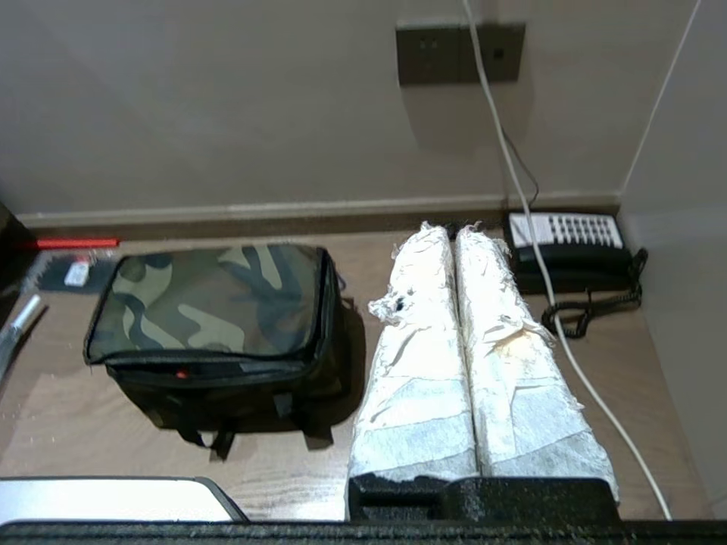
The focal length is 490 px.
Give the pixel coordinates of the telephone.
x=566, y=245
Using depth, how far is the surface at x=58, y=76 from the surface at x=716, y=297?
966 mm.
